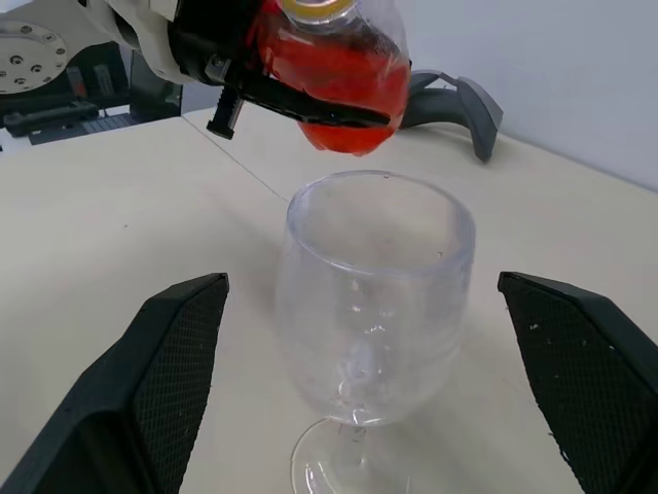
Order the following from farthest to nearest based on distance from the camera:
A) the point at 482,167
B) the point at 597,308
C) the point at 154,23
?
1. the point at 482,167
2. the point at 154,23
3. the point at 597,308

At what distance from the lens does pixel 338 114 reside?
0.216 metres

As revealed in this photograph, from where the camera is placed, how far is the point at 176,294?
80mm

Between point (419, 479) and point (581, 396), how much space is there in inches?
7.83

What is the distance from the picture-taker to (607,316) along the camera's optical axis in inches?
2.79

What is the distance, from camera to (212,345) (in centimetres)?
9.1

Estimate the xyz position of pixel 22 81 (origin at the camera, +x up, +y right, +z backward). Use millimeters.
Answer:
(103, -187, -247)

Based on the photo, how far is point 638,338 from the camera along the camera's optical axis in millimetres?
66

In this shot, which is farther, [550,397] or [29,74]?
[29,74]

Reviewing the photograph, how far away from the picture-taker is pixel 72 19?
0.759ft

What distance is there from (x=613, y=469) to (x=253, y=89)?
20.6 cm

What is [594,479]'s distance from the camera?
6.8 cm

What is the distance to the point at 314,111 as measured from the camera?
0.703 feet

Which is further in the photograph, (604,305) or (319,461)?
(319,461)

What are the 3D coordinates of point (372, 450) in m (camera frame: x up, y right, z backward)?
(-0.124, 0.029, -0.250)

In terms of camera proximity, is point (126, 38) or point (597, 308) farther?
point (126, 38)

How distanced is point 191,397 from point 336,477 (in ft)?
0.638

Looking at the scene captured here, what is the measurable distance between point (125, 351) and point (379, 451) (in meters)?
0.224

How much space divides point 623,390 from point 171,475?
7.4cm

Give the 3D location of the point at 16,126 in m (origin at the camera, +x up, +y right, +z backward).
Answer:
(0.277, -0.696, -0.905)

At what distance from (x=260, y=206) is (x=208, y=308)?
0.398 m

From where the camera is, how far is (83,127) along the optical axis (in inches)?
37.49

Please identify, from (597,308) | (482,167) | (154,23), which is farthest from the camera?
(482,167)
